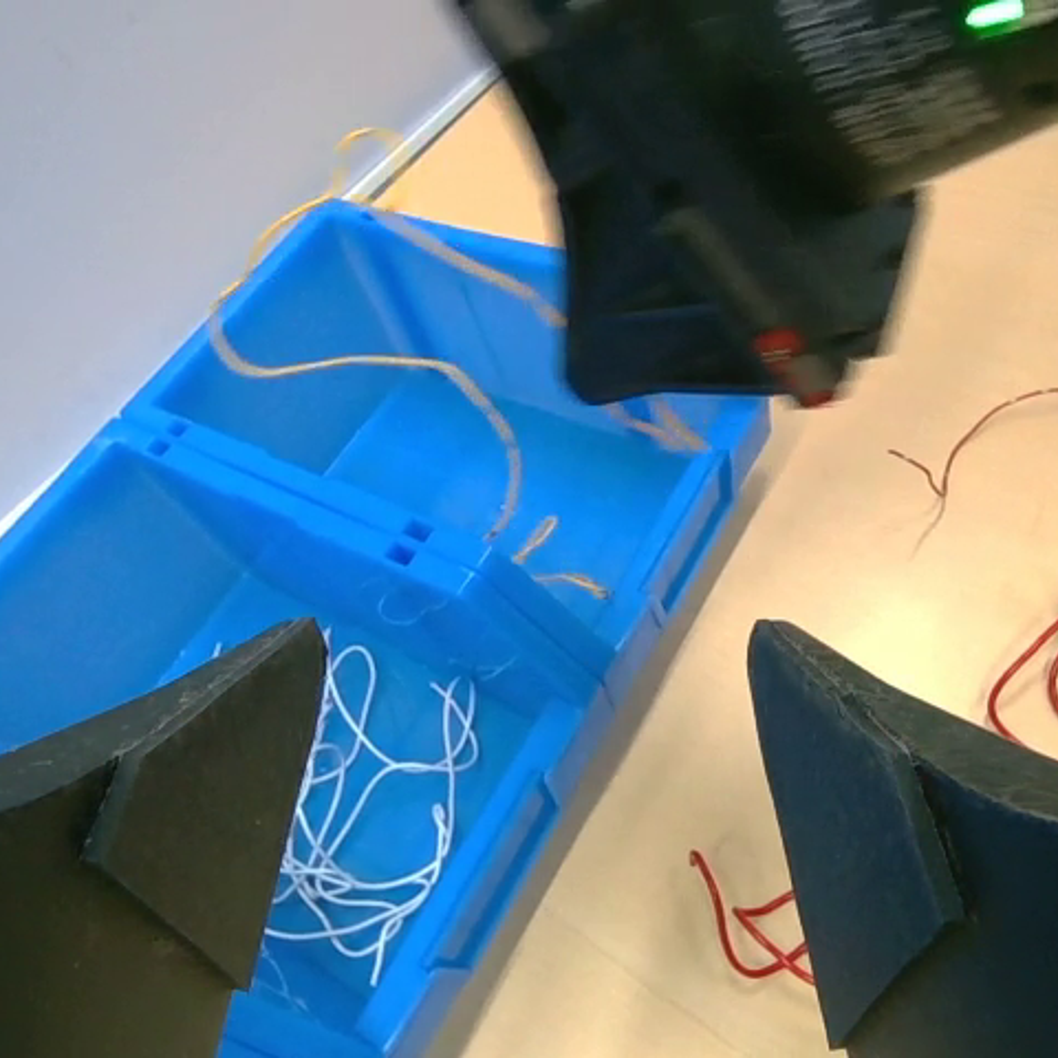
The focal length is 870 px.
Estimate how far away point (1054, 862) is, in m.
0.06
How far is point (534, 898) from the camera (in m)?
0.33
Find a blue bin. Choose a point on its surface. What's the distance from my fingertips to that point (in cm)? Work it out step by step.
Where the fingertips would meet: at (534, 635), depth: about 14.9 cm
Blue bin: at (382, 446), depth: about 47.8 cm
Ahead = object depth - fingertip depth = 47.8 - 14.9 = 32.9 cm
Right of the fingertips: about -9.7 cm
Down from the fingertips: about -6.9 cm
Total distance = sqrt(ahead^2 + right^2 + down^2) = sqrt(32.9^2 + (-9.7)^2 + (-6.9)^2) = 35.0 cm
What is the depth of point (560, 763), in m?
0.31
